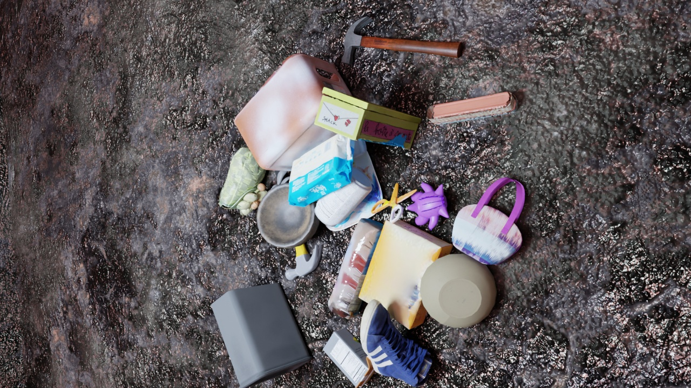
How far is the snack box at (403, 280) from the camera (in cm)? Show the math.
Edges: (425, 231), (392, 318)
True size across the view: about 20.1 cm
Apparent size = sqrt((425 - 392)^2 + (318 - 231)^2) = 93 px
Focal length: about 500 px
Distance from the camera = focal length * true size / apparent size = 500 * 20.1 / 93 = 108.1 cm
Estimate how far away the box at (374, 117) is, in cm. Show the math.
Edges: (318, 107), (414, 138)
True size across the view: about 21.3 cm
Apparent size = sqrt((414 - 318)^2 + (138 - 107)^2) = 101 px
Distance from the camera = focal length * true size / apparent size = 500 * 21.3 / 101 = 105.4 cm
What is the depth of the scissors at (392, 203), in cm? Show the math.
Edges: (413, 189), (393, 222)
True size across the view: about 8.5 cm
Apparent size = sqrt((413 - 393)^2 + (222 - 189)^2) = 39 px
Distance from the camera = focal length * true size / apparent size = 500 * 8.5 / 39 = 109.0 cm
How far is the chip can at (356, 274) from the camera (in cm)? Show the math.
Edges: (374, 220), (339, 316)
True size across the view: about 23.6 cm
Apparent size = sqrt((374 - 339)^2 + (316 - 220)^2) = 102 px
Distance from the camera = focal length * true size / apparent size = 500 * 23.6 / 102 = 115.7 cm
